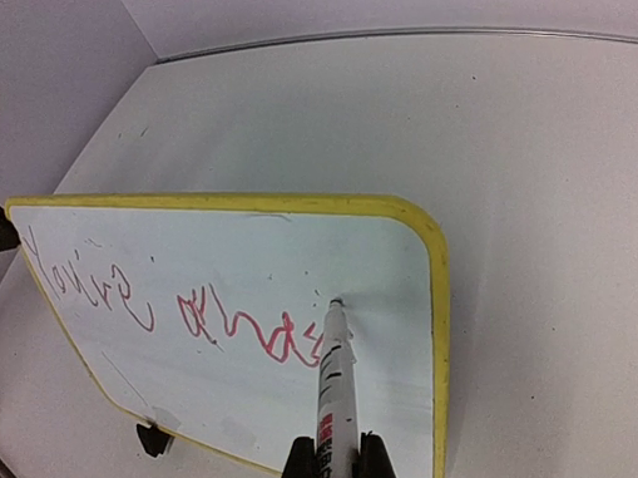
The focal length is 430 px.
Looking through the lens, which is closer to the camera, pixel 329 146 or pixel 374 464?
pixel 374 464

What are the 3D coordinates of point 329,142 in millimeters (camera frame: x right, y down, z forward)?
(11, -107, 474)

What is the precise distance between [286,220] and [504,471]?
9.11 inches

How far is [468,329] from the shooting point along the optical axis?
0.309 metres

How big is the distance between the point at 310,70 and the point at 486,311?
41.5cm

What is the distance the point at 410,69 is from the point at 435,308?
1.430ft

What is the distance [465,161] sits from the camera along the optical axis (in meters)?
0.397

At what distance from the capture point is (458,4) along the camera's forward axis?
51.9cm

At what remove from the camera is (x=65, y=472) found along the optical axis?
34.9cm

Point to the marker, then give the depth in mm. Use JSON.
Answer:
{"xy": [336, 371], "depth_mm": 115}

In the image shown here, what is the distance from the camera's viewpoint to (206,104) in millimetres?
615

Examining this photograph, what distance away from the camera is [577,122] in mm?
376

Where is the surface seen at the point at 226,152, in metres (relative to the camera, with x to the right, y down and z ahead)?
(-0.117, -0.108, 0.529)

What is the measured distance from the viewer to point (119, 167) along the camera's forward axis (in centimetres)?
60.6

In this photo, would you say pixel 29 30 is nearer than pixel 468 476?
No

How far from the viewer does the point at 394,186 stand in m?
0.409

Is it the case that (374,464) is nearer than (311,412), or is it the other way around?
(374,464)

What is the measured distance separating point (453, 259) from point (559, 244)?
0.301 feet
